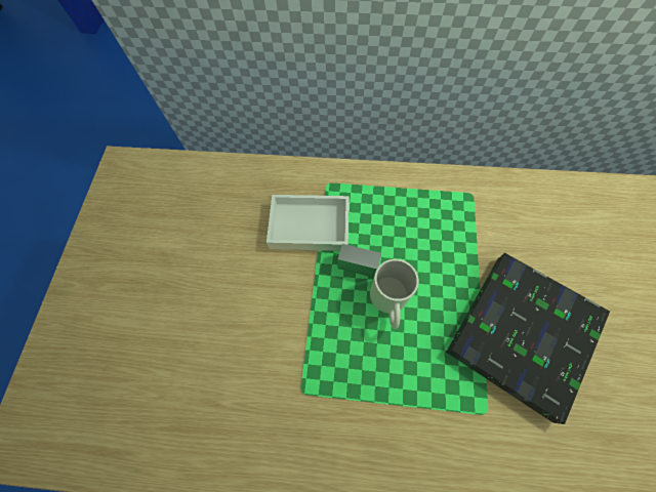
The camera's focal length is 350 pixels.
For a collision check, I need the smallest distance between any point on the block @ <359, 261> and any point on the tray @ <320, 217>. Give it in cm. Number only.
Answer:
0.6
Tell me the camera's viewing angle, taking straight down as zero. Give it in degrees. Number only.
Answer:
23
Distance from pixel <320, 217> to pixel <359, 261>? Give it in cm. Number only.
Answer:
14.5
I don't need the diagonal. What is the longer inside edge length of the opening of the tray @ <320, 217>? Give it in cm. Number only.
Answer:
14.6
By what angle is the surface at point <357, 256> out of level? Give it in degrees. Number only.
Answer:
0
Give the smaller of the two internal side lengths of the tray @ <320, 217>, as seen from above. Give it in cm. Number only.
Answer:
9.5
